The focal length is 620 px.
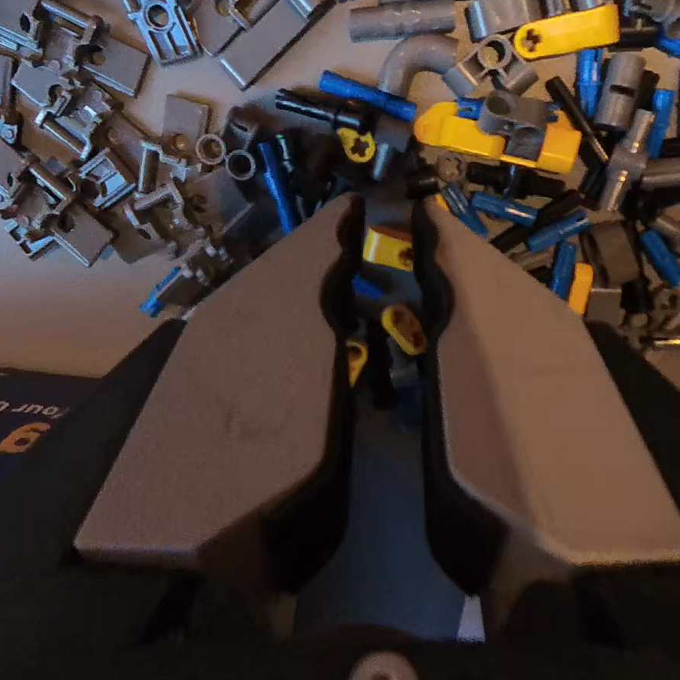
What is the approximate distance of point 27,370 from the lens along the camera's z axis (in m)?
0.19

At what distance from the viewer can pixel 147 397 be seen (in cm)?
8.6

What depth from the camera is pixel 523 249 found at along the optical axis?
154 millimetres

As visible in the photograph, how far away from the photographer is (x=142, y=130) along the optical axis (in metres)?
0.16

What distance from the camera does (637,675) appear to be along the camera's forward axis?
0.05 meters

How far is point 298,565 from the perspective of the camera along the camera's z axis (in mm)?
78

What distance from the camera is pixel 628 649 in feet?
0.19
